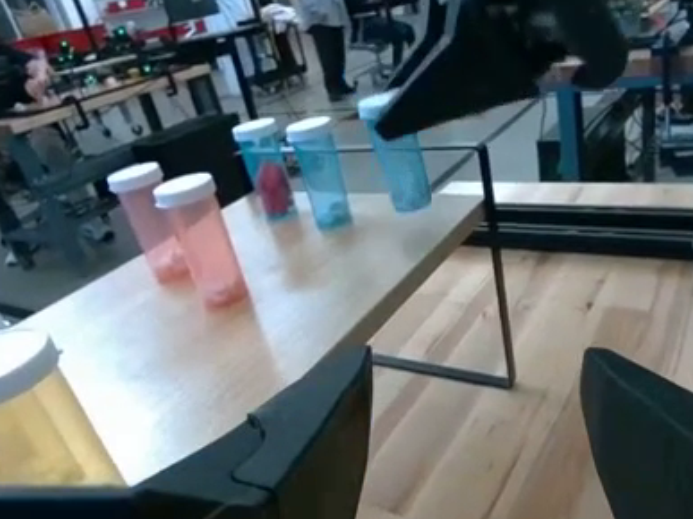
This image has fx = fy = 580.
### gap between jaw tips and the pink bottle at (187, 195)? Round it.
8in

### What's the horizontal offset of the blue bottle at (310, 133) from the tool tip in this view? Round it.
left 3in

### How far ahead along the tool axis is the blue bottle at (310, 133) from the TCP? Round it.
9in

